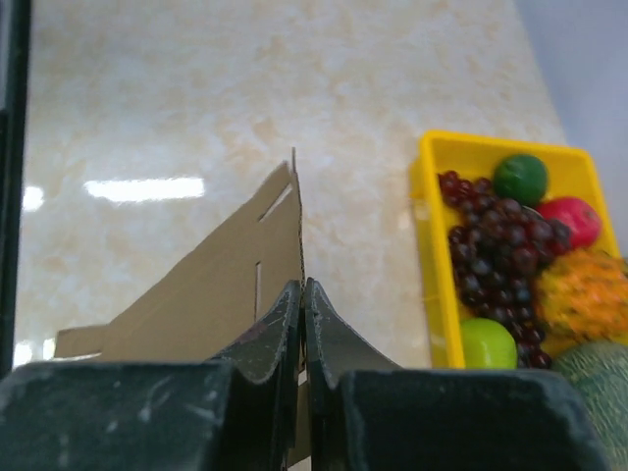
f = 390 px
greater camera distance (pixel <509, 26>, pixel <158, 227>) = pixel <509, 26>
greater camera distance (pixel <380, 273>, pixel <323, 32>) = pixel <323, 32>
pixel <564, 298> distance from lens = 38 cm
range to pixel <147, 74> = 43 cm
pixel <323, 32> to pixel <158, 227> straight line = 34 cm
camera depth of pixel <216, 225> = 40 cm
